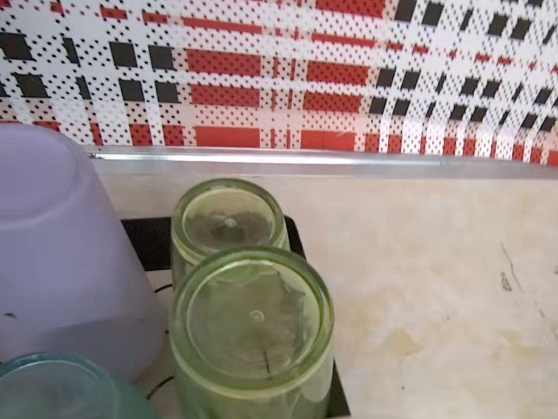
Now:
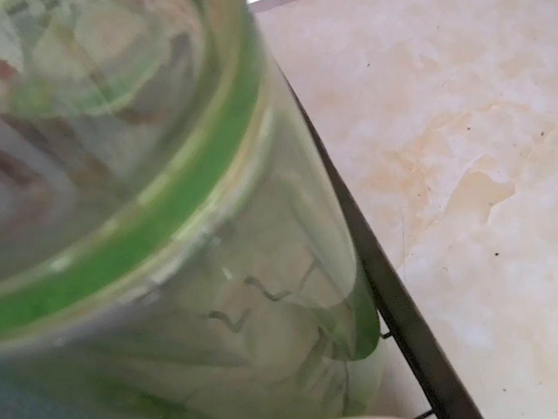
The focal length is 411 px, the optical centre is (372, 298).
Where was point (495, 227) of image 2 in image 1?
[405, 369]
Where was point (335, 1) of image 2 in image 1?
[338, 186]
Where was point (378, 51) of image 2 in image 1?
[358, 229]
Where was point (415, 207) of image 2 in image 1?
[358, 341]
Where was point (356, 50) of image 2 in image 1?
[344, 224]
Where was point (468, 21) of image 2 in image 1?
[419, 229]
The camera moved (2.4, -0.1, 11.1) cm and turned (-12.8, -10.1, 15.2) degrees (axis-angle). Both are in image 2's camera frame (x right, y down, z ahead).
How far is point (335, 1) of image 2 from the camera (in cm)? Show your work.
Match in image 1: (338, 186)
Lens distortion: small, but non-square pixels can throw off triangulation
Depth ≈ 30.4 cm
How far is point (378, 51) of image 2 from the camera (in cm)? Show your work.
Match in image 1: (358, 229)
Lens distortion: small, but non-square pixels can throw off triangulation
Depth ≈ 28.3 cm
